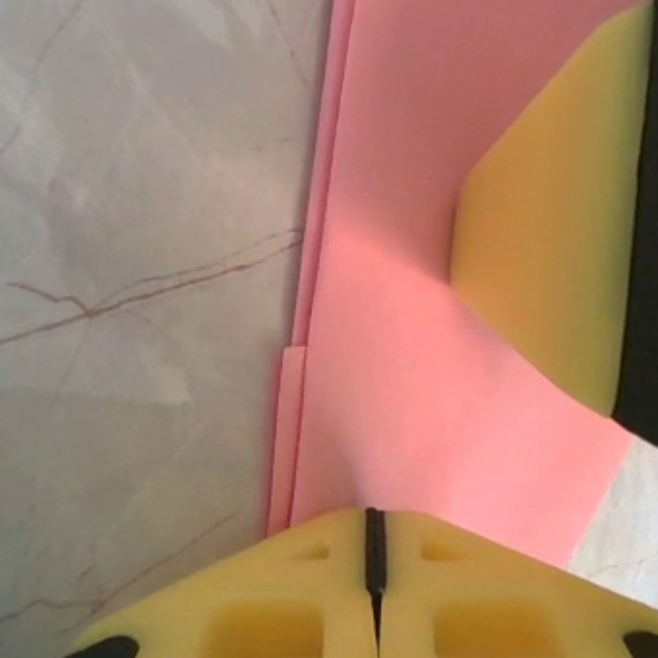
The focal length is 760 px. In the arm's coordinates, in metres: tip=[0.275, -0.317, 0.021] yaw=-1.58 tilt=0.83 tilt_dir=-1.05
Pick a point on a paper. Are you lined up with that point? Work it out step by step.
Paper: at (418, 380)
Where the gripper would land, going straight down: (351, 541)
Error right in the picture ≈ 0.012 m
Error up in the picture ≈ 0.019 m
Picture right, in the arm's axes = (cos(yaw), sin(yaw)) = (cos(-1.58), sin(-1.58)) = (-0.009, -1.000)
Picture up, in the arm's axes = (-sin(yaw), cos(yaw)) = (1.000, -0.009)
Move = error right · picture right + error up · picture up = 0.012 · (-0.009, -1.000) + 0.019 · (1.000, -0.009) = (0.019, -0.012) m
New position = tip + move = (0.275, -0.317) + (0.019, -0.012) = (0.294, -0.329) m
Length of the move = √(0.019² + (-0.012)²) = 0.022 m
Lined up (within 0.02 m)? 0.022 ≥ 0.02, so no
